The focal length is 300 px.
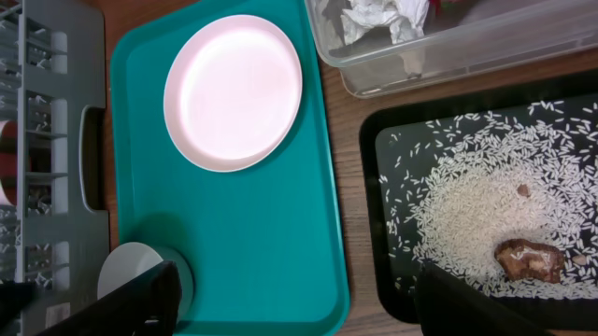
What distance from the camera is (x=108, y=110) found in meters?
0.45

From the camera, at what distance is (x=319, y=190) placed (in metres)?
0.33

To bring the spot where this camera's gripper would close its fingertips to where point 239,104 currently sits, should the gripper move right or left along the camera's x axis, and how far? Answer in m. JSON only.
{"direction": "left", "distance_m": 0.068}

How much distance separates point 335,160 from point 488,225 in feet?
0.50

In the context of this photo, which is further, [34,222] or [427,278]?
[34,222]

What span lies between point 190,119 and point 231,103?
0.06 meters

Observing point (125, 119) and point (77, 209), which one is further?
point (125, 119)

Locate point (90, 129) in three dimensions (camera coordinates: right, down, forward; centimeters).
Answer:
(-29.8, -5.4, 43.4)

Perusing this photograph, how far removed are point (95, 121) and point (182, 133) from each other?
169 mm

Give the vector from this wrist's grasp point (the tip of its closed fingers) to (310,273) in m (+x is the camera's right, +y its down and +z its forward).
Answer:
(0.015, 0.080, 0.229)

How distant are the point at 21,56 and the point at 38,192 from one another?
168 millimetres

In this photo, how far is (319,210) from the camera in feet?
1.07

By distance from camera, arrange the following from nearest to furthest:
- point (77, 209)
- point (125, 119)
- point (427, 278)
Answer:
point (427, 278) → point (77, 209) → point (125, 119)

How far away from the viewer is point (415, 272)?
0.948 ft

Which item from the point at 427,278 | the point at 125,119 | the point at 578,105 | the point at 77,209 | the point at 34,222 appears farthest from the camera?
the point at 125,119

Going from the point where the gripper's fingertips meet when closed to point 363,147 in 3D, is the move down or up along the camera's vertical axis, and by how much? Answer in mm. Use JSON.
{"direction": "up", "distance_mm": 54}

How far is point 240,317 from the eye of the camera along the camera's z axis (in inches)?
13.75

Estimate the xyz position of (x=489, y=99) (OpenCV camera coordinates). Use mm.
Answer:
(173, -60, 269)

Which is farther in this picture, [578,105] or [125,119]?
[125,119]

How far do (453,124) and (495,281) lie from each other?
145mm

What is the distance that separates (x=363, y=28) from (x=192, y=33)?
23.6 cm

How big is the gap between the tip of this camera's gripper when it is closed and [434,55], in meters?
0.22

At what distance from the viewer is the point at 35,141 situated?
0.37m

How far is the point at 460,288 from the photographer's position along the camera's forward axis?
7.3cm

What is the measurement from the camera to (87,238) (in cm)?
40.7

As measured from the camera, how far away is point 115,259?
36.7 centimetres

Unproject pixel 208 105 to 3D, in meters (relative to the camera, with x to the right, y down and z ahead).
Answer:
(-0.110, -0.077, 0.379)
